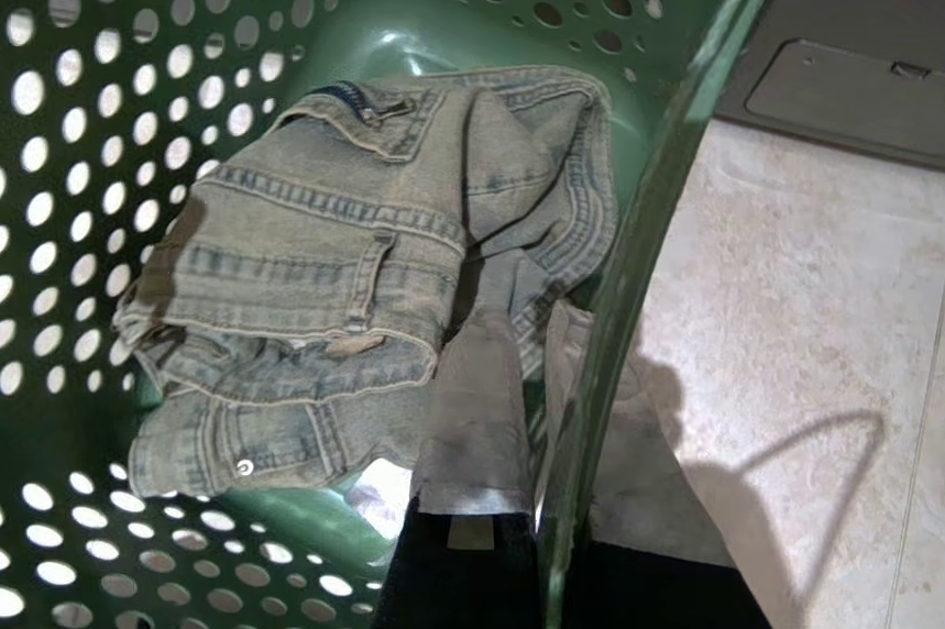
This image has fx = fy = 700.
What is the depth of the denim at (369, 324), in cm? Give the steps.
Real size ≈ 16.8 cm
Edge pixels: (350, 83), (380, 457)
Size in the image = √((380 - 350)² + (457 - 83)²) = 375 px
Depth = focal length × real size / size in the image = 700 × 16.8 / 375 = 31.4 cm
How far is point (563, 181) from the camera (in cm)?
34.1
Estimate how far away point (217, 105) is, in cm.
30.0
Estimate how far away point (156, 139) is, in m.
0.276
